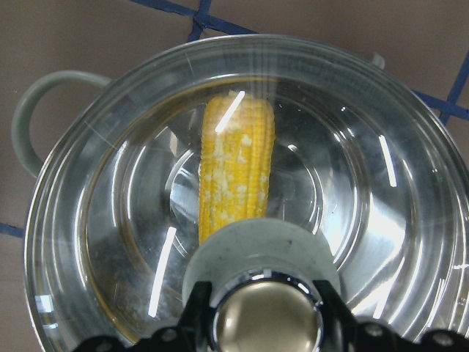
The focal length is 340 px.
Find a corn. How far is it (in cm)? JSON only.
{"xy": [236, 169], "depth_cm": 22.8}
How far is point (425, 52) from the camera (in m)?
0.302
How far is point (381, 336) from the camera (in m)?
0.106
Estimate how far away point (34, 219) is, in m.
0.176
